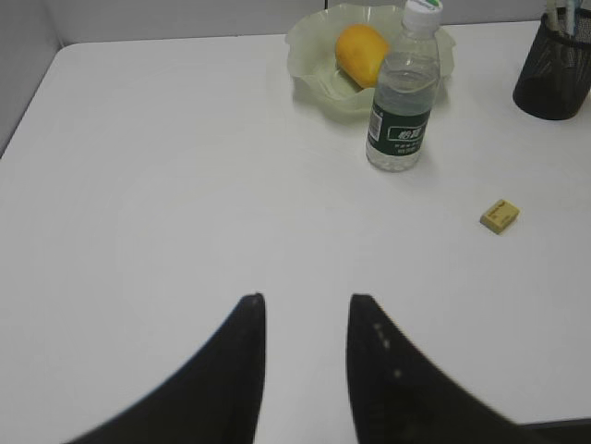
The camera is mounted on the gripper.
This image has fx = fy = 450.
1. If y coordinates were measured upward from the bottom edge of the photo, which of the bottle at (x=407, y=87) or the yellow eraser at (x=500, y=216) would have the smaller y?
the yellow eraser
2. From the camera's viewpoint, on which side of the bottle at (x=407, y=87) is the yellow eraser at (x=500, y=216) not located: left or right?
left
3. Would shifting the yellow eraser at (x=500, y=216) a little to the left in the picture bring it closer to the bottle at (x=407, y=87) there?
yes
